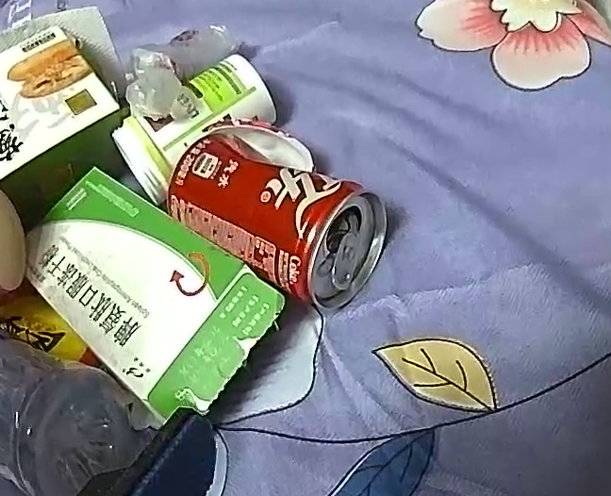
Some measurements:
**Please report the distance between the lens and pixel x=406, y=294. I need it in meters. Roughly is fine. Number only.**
0.25

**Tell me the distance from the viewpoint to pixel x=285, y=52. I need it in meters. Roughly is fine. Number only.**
0.39

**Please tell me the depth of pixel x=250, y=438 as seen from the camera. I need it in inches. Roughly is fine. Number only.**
9

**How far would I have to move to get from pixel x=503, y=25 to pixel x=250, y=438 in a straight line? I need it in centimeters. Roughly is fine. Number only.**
29

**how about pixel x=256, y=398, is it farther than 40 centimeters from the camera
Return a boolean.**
False

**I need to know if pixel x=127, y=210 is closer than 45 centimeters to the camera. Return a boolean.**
True

